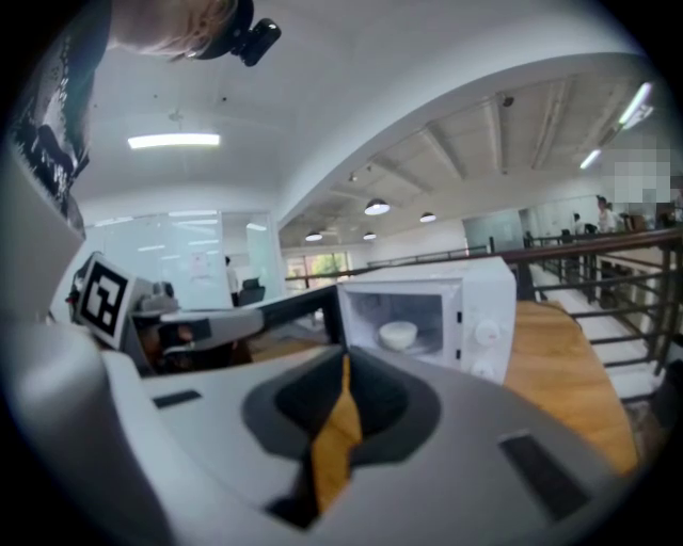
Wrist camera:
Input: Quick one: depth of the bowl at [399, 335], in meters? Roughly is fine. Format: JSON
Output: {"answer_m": 0.4}
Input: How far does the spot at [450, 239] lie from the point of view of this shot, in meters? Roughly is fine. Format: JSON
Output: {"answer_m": 4.4}
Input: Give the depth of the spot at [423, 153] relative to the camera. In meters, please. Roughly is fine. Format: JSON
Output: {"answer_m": 3.1}
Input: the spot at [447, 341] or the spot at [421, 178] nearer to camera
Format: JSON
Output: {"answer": "spot at [447, 341]"}
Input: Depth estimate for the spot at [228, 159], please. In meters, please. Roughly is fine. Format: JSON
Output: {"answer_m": 2.3}
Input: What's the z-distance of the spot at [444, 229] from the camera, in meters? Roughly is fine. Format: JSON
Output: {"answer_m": 4.5}
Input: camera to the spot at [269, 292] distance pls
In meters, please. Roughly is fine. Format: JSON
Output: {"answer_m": 3.1}
